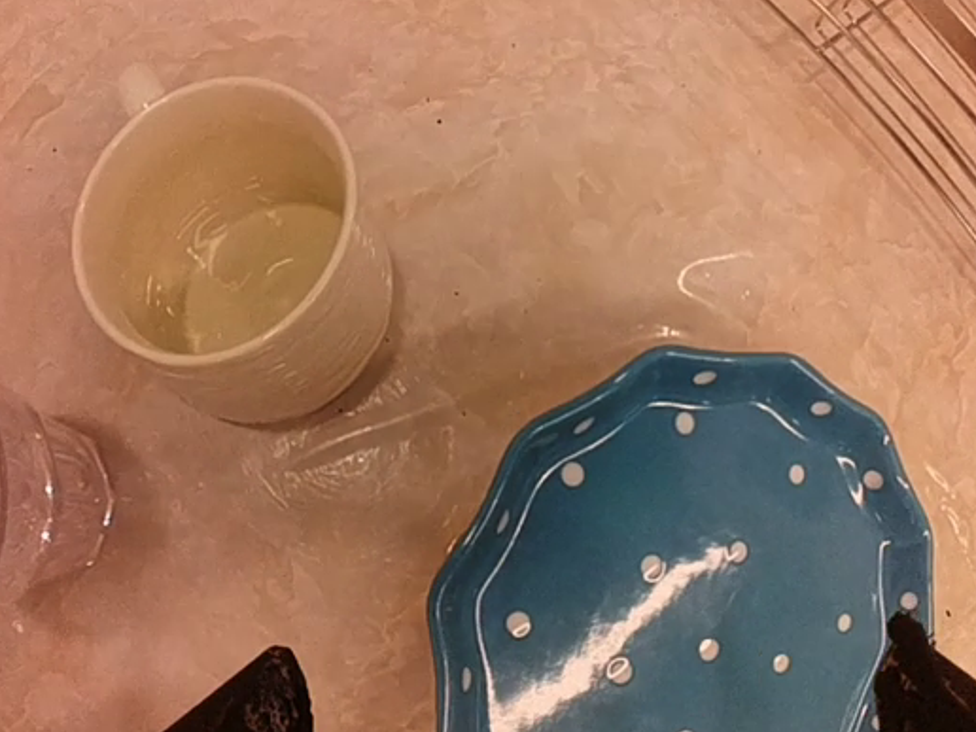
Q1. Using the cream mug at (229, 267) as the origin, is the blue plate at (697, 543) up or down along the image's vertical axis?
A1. Down.

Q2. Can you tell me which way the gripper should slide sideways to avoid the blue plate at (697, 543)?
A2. Left.

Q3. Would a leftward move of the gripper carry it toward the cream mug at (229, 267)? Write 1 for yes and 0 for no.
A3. 1

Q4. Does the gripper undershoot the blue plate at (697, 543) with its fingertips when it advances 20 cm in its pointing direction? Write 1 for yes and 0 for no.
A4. 0

